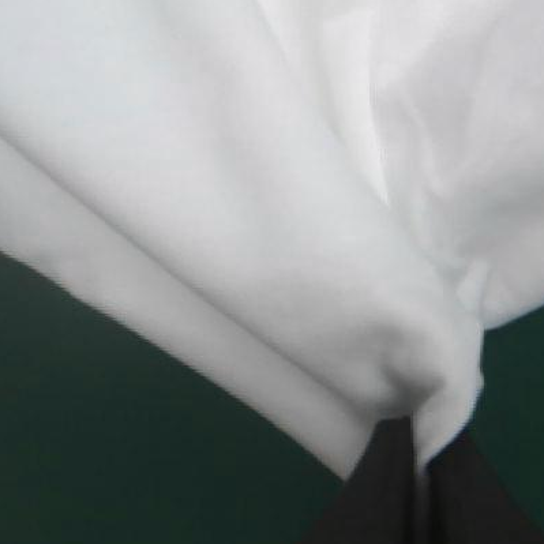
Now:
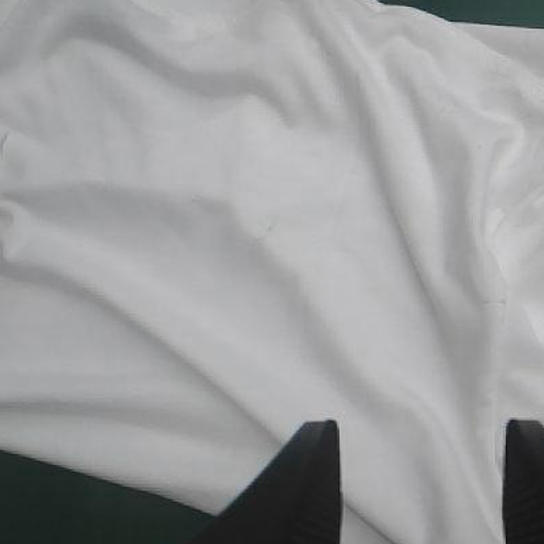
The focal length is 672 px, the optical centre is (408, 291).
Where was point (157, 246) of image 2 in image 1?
out of view
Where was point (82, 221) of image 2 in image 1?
out of view
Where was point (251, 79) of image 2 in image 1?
out of view
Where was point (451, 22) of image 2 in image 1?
out of view
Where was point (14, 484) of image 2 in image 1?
out of view
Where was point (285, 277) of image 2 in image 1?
out of view
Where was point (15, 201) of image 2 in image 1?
out of view
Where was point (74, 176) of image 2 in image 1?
out of view
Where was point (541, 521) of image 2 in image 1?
on the gripper
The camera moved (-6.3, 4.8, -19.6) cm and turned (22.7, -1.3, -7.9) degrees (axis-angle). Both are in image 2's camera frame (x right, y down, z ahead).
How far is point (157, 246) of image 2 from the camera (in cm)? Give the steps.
Same point in image 1: out of view, so can't triangulate
Estimated depth ~ 38.3 cm
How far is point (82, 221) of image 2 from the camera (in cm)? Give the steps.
Same point in image 1: out of view, so can't triangulate
Estimated depth ~ 39.4 cm
